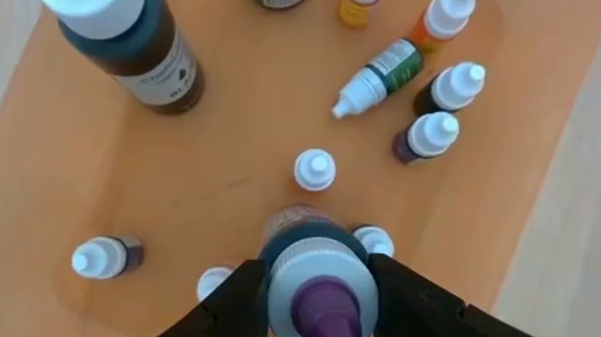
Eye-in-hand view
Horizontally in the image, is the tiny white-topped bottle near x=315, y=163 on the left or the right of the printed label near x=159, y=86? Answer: right
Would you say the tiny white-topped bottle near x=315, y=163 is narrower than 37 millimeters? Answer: yep
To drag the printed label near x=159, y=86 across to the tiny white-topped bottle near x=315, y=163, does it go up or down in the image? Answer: down
